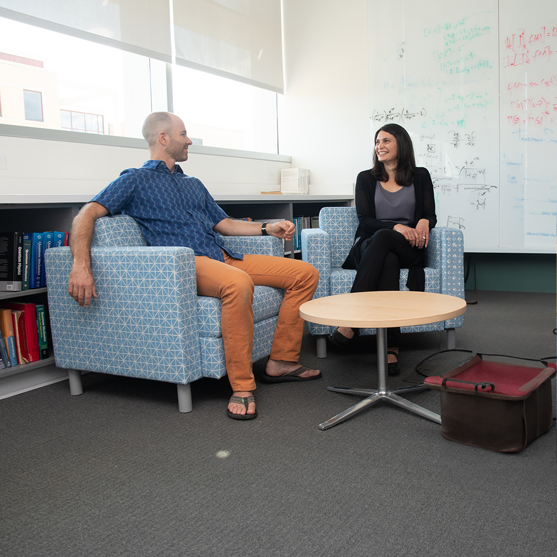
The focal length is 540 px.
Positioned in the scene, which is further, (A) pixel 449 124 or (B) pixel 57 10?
(A) pixel 449 124

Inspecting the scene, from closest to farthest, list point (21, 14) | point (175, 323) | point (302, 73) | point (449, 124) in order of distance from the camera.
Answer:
point (175, 323), point (21, 14), point (449, 124), point (302, 73)

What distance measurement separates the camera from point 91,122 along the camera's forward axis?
321cm

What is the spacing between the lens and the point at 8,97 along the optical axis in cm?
274

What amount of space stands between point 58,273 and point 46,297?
36 cm

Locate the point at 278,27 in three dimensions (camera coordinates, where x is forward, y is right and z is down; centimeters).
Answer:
(466, 0, -217)

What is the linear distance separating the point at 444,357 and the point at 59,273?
1738mm

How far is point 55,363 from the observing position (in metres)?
2.22

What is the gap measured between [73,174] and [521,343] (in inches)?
98.4

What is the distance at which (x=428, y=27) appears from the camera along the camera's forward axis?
12.9ft

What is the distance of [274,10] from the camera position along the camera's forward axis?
4.59 m

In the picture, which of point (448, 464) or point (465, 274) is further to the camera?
point (465, 274)

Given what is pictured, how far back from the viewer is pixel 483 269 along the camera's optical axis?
14.0 ft

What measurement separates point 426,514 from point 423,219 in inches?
69.2

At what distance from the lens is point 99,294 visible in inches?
79.7

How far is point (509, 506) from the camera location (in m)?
1.27

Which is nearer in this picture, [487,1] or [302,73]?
[487,1]

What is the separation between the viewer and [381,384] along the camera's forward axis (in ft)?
6.44

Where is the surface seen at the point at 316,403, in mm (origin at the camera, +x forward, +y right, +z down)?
(2008, 140, 466)

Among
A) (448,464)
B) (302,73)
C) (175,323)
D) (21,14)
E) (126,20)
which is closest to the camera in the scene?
(448,464)

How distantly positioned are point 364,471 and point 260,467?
29 cm

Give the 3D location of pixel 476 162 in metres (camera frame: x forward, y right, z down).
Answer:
(3.90, 1.43, -0.84)

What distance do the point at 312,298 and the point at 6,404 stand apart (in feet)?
4.38
